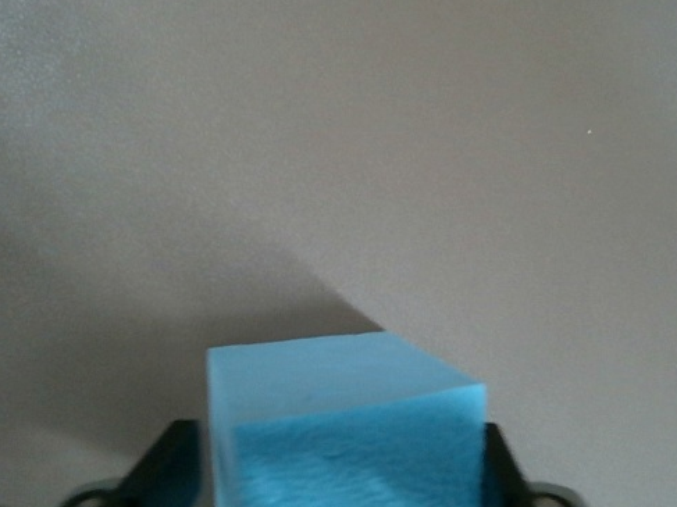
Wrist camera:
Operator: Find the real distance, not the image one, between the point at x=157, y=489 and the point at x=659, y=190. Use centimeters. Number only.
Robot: 21
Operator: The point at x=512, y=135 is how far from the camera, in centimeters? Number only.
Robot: 19
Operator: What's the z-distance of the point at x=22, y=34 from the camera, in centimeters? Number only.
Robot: 15
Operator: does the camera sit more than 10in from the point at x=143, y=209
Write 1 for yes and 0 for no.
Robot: 0
